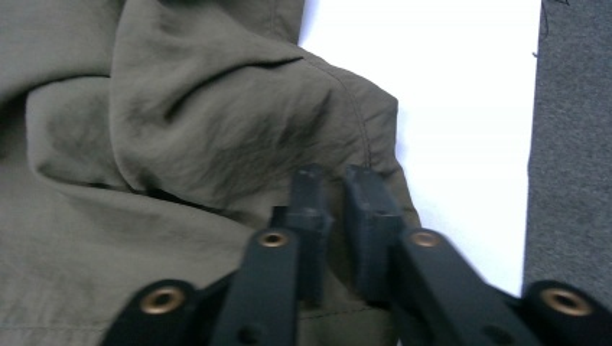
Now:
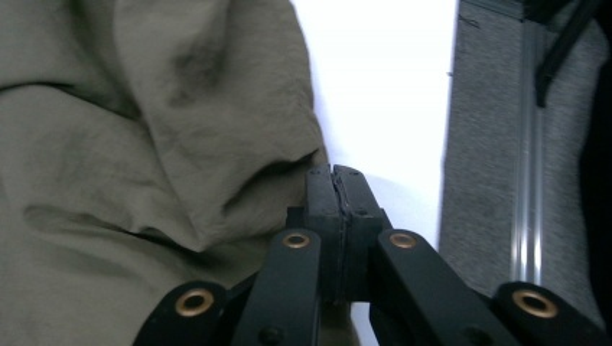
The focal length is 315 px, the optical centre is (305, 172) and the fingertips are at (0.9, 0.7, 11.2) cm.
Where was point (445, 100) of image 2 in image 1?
[530, 87]
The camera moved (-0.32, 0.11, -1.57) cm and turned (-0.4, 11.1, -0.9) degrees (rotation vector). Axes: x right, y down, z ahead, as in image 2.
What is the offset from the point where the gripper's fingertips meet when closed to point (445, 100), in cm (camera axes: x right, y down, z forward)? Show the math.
Match in image 1: (530, 87)
Lens distortion: small
Corrected for the turn = (530, 87) rotated by (0.4, -11.1, 0.9) degrees = (450, 97)
Parallax in x = 450 - 445 = 5 px, too small to triangulate
Depth by eye ≈ 16.2 cm
Right of the camera = (x - centre x) * depth / focal length = (445 - 305) * 16.2 / 315 = 7.2 cm
Down from the camera = (y - centre y) * depth / focal length = (100 - 172) * 16.2 / 315 = -3.7 cm
From the fingertips = (right, down, depth) - fingertips = (7.2, -3.7, 16.2) - (0.9, 0.7, 11.2) = (6.3, -4.4, 5.0) cm
Would the fingertips close on that exact spot? no
